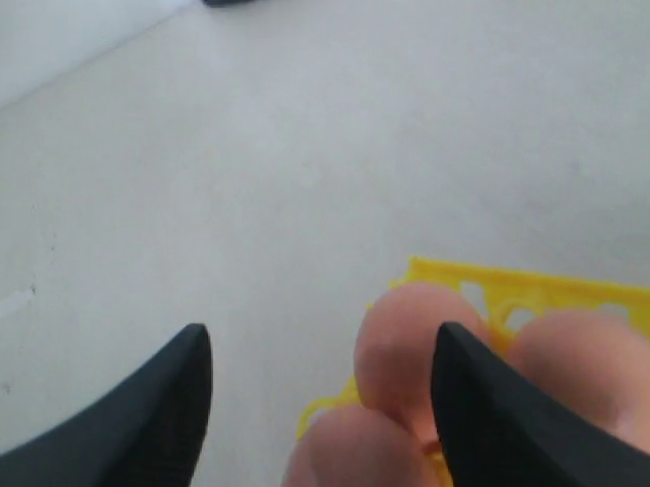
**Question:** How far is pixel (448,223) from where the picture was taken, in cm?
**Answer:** 25.7

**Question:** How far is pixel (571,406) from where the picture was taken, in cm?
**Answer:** 11.8

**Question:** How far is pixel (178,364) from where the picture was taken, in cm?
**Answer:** 9.8

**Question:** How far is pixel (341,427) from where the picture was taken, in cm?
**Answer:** 13.8

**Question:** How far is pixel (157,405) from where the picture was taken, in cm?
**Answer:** 8.8

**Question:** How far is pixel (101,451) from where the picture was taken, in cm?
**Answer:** 7.1

